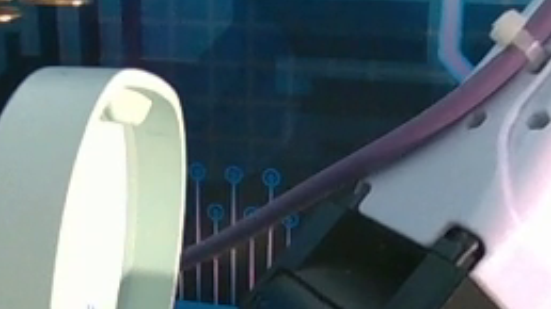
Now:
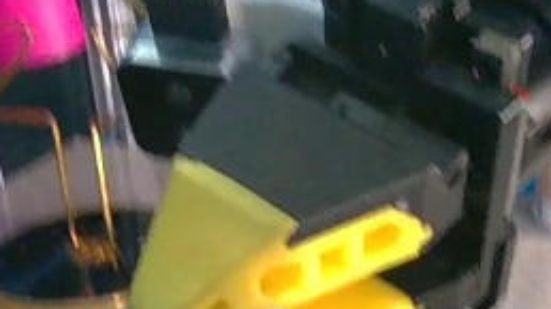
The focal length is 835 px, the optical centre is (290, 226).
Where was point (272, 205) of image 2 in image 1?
out of view
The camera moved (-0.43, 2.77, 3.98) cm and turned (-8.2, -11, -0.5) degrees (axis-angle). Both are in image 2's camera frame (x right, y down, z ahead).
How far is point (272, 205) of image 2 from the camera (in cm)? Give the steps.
Match in image 1: out of view, so can't triangulate
Depth ≈ 17.0 cm
